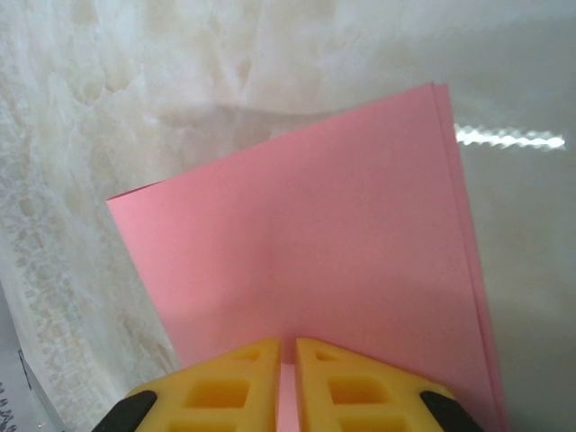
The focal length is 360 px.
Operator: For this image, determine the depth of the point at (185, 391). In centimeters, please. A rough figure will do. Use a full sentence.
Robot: In camera coordinates, the point at (185, 391) has a depth of 6 centimeters.
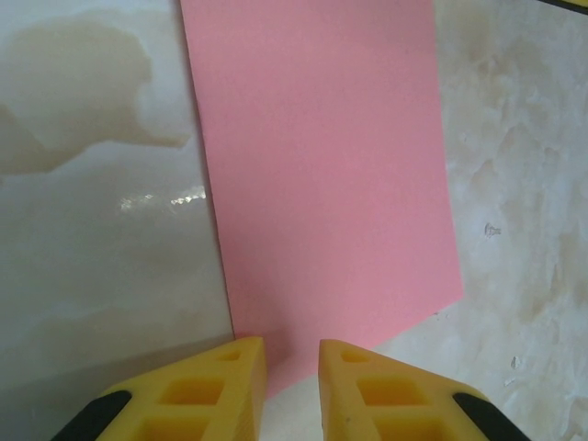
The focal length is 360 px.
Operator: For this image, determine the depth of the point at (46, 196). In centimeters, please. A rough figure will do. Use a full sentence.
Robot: In camera coordinates, the point at (46, 196) has a depth of 7 centimeters.
